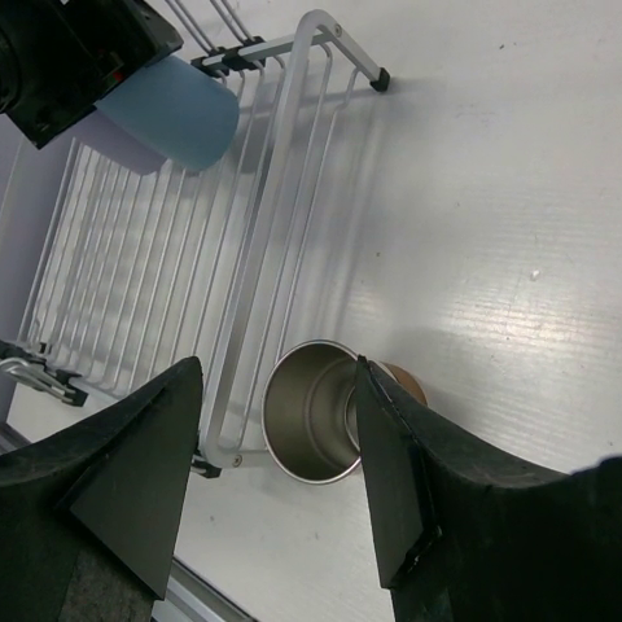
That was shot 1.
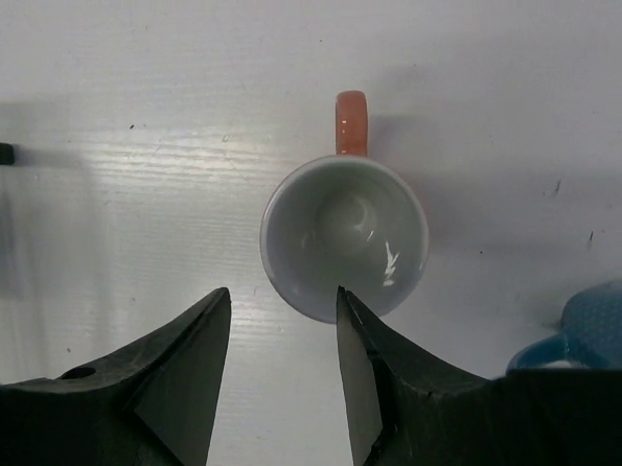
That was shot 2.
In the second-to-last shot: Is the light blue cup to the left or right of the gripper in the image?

Left.

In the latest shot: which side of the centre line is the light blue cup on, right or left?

Right.

